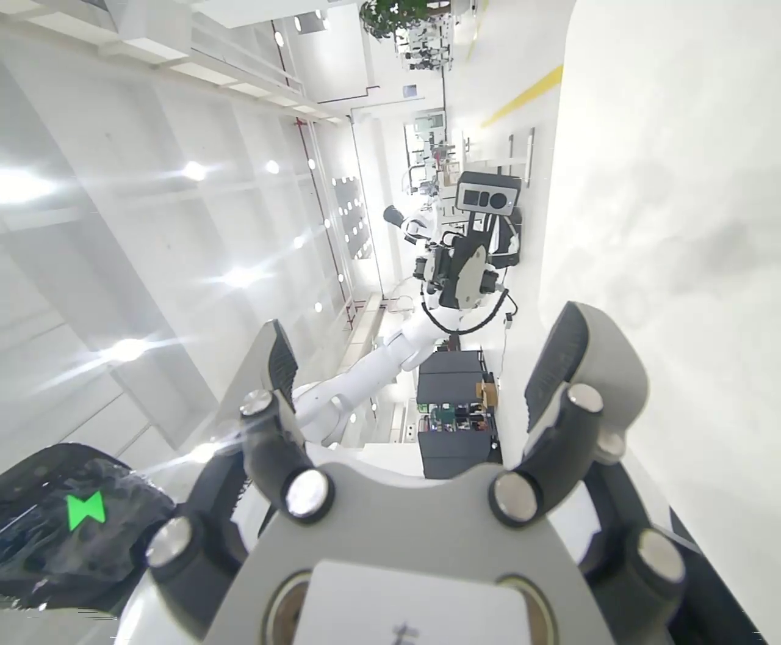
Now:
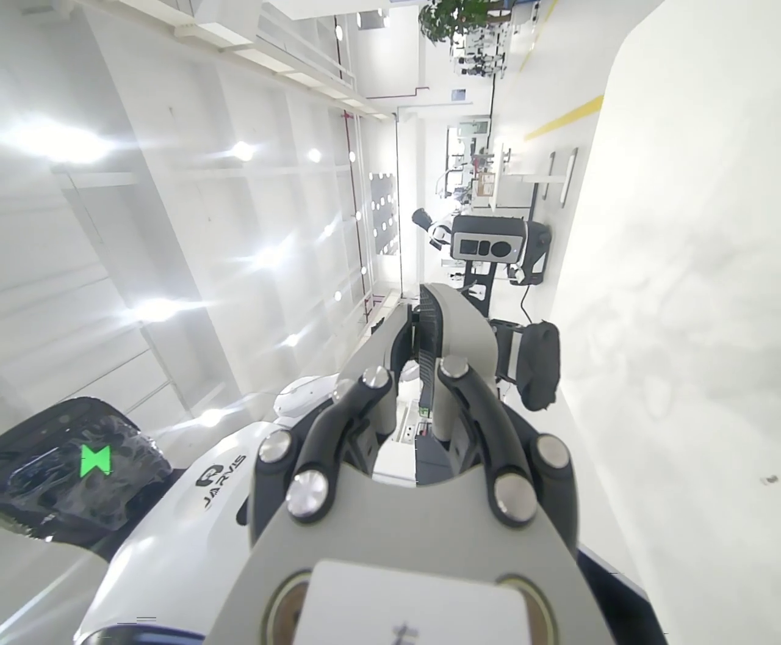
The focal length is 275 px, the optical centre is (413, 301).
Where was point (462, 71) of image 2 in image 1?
[410, 66]
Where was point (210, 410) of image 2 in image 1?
[201, 445]
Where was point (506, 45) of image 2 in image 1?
[450, 37]
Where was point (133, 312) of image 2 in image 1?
[98, 355]
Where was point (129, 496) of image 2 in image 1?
[132, 540]
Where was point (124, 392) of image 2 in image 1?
[102, 442]
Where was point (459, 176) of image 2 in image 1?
[422, 171]
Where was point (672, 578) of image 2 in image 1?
[709, 503]
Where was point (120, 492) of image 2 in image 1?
[120, 538]
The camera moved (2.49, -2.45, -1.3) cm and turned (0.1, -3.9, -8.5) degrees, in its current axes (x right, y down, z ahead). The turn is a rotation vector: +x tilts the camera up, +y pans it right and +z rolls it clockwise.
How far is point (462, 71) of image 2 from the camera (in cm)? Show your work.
Same point in image 1: (410, 66)
Lens distortion: small
Corrected for the turn = (410, 66) rotated by (-0.1, 3.9, 8.5) degrees = (464, 69)
Parallax in x = 464 - 462 = 2 px, too small to triangulate
Estimated depth ~ 574.6 cm
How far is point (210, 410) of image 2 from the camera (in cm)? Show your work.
Same point in image 1: (201, 445)
Lens distortion: small
Corrected for the turn = (201, 445) rotated by (-0.1, 3.9, 8.5) degrees = (212, 408)
Parallax in x = 212 - 210 = 2 px, too small to triangulate
Estimated depth ~ 421.3 cm
